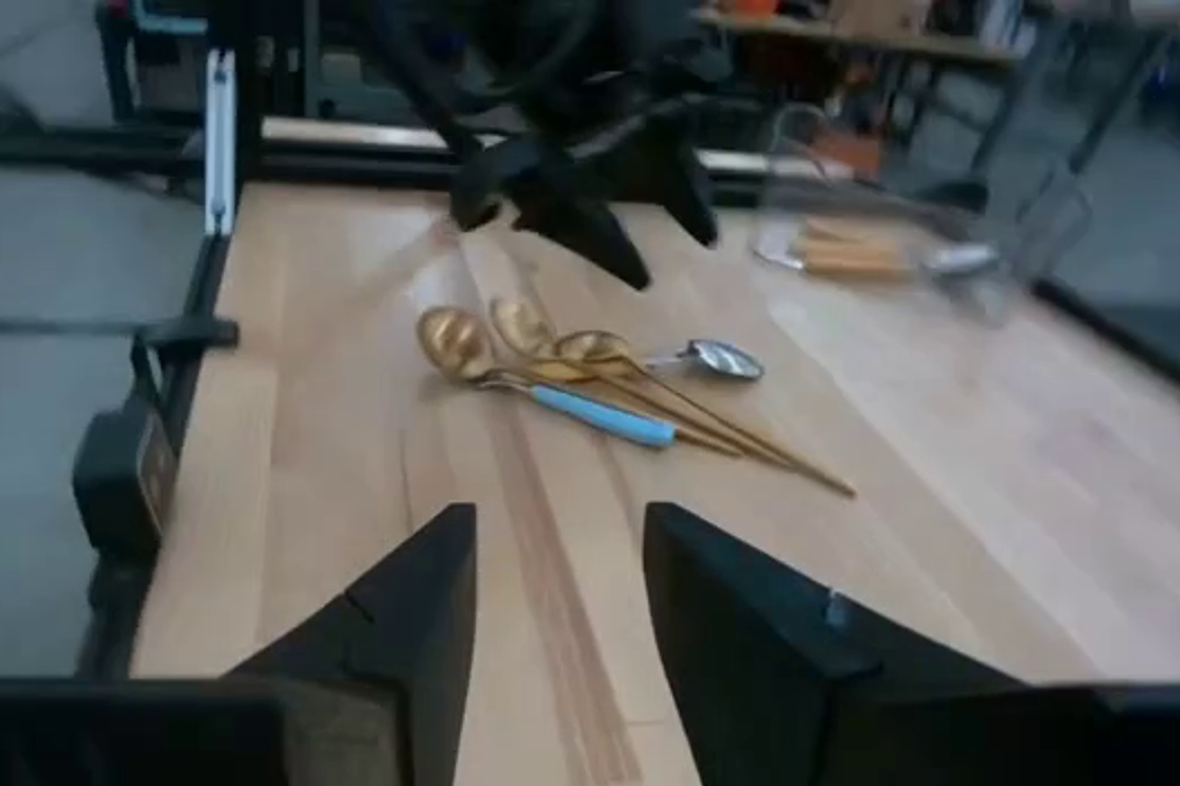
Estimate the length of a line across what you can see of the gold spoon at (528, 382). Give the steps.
True span ~ 14.7 cm
Opposite edges: (419, 323), (639, 443)
Span in the image = sqrt((639 - 419)**2 + (443 - 323)**2) = 251 px
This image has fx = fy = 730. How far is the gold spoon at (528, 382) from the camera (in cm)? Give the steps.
Depth = focal length * true span / span in the image = 730 * 14.7 / 251 = 42.8 cm
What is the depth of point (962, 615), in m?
0.34
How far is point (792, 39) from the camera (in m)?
3.13
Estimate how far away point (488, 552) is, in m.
0.34
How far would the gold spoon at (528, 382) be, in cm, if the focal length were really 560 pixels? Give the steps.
Depth = focal length * true span / span in the image = 560 * 14.7 / 251 = 32.8 cm
